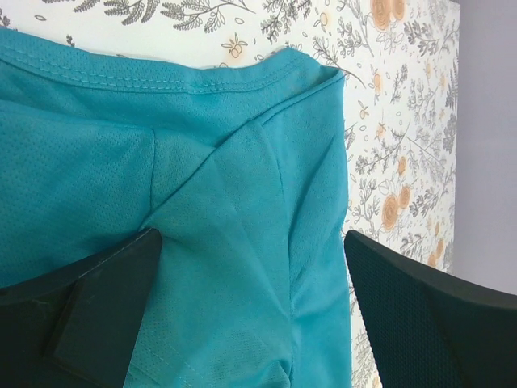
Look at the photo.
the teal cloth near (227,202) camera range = 172 millimeters.
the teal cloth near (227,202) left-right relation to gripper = Left.
